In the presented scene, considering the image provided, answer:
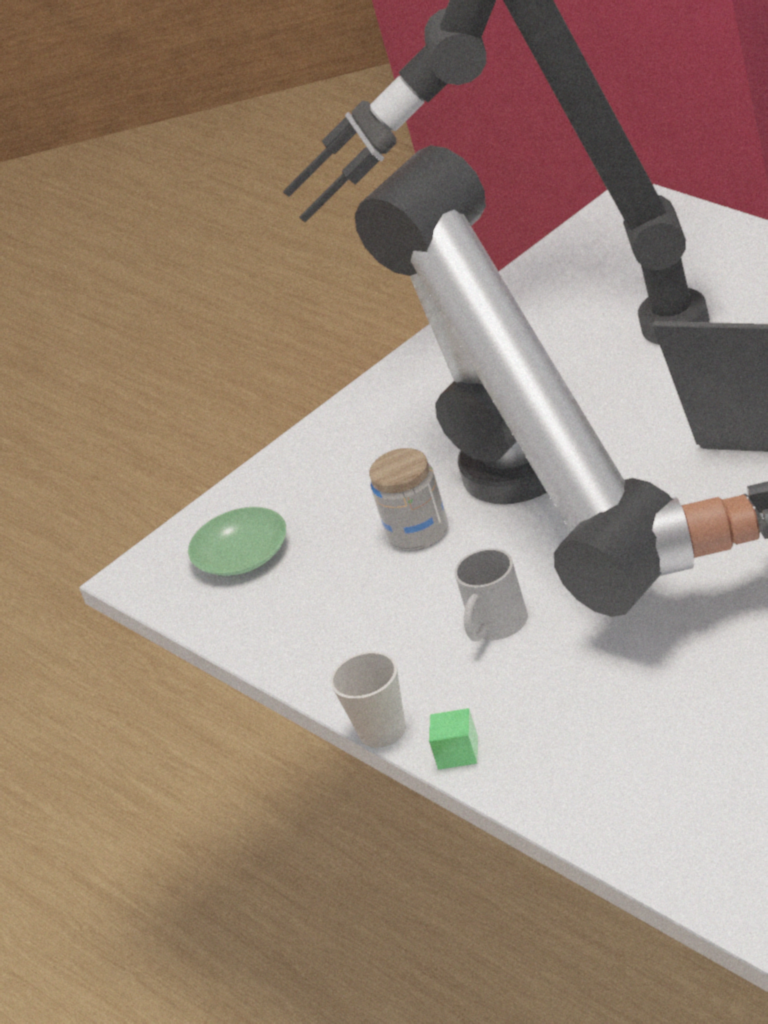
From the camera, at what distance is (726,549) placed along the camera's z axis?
299.3cm

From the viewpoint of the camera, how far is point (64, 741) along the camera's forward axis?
4268 mm

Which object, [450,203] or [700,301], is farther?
[700,301]

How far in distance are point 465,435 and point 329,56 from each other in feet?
8.515

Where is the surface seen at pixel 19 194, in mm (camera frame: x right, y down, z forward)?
(-752, -655, 5694)

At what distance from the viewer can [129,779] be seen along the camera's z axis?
415.9 cm

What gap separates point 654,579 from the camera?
117.22 inches

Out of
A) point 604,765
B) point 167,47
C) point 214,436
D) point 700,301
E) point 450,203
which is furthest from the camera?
point 167,47

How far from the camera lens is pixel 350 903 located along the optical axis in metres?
3.835

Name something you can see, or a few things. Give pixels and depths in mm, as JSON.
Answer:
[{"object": "cube", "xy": [453, 738], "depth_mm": 2942}, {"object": "mug", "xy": [490, 595], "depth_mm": 3078}]

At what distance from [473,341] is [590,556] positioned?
0.293m

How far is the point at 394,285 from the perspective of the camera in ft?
16.600

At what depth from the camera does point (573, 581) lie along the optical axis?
2999mm

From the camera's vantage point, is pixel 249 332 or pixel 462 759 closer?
pixel 462 759

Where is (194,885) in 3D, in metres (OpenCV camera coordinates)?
(-0.271, 0.533, 3.942)

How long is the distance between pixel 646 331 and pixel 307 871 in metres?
0.956

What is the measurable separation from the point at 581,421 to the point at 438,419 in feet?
1.010

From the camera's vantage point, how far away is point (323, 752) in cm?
409.7
